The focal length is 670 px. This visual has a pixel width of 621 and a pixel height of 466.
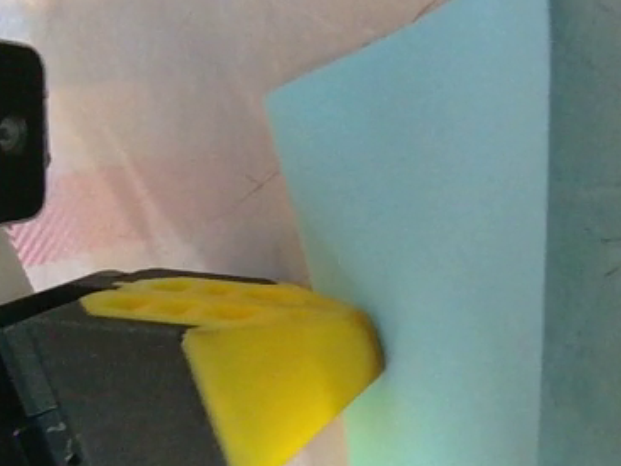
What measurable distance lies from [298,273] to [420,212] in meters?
0.055

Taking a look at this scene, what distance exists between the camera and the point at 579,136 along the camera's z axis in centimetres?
9.2

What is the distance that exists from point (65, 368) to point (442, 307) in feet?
0.246

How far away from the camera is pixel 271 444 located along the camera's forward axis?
0.126 m

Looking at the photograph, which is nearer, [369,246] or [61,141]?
[369,246]

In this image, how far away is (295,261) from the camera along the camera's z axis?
6.73 inches

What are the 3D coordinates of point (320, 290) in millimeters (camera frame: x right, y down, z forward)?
(3, 14, 160)

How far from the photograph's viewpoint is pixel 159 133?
0.769 ft

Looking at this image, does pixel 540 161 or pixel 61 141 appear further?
pixel 61 141

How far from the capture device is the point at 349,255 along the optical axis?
14.7 cm

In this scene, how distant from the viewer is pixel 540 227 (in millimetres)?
101

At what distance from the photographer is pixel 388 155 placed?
0.129 metres

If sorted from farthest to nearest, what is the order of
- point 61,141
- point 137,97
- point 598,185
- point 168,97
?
1. point 61,141
2. point 137,97
3. point 168,97
4. point 598,185

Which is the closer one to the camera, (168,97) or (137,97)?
(168,97)

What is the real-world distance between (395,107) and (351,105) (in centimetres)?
1.4

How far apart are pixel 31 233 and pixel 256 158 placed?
412mm

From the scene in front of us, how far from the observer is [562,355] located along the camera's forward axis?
10.2 centimetres

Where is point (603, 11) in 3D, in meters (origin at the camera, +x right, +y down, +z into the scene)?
(0.037, -0.028, 0.086)

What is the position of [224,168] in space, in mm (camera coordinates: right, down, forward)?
(-25, -18, 195)

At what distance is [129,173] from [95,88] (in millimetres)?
43

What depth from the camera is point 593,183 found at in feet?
0.301

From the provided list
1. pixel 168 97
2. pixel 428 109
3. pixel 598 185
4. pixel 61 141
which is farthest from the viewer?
pixel 61 141

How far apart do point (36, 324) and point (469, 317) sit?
84 millimetres
